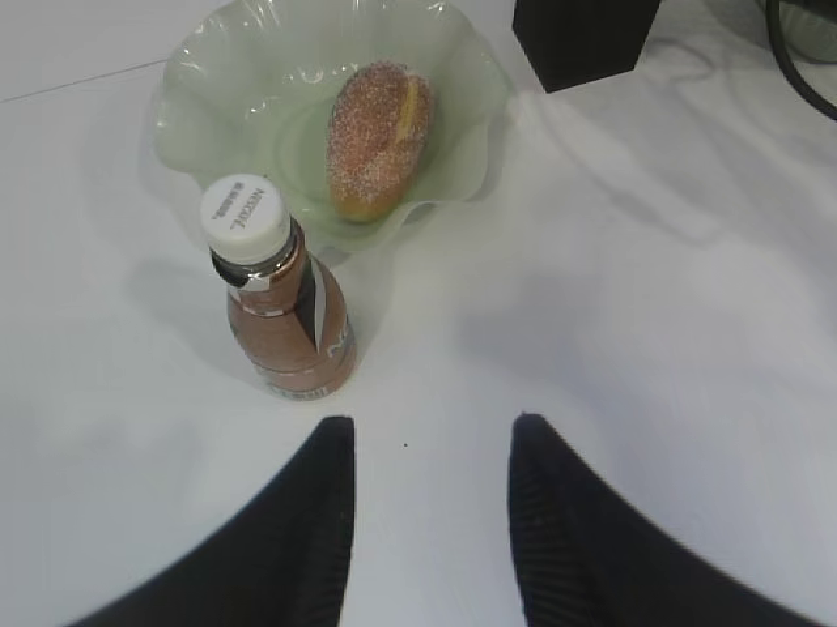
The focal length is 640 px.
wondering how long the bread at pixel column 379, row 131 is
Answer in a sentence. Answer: Lengthwise, the bread at pixel column 379, row 131 comes in at around 102 mm.
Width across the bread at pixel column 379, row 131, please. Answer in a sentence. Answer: A grasp on the bread at pixel column 379, row 131 requires a jaw opening of about 58 mm.
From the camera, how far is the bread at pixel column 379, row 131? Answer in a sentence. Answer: Relative to the camera, the bread at pixel column 379, row 131 sits at a depth of 382 mm.
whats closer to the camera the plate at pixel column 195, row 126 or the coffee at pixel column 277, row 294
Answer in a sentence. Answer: Between the plate at pixel column 195, row 126 and the coffee at pixel column 277, row 294, the lens is nearest to the coffee.
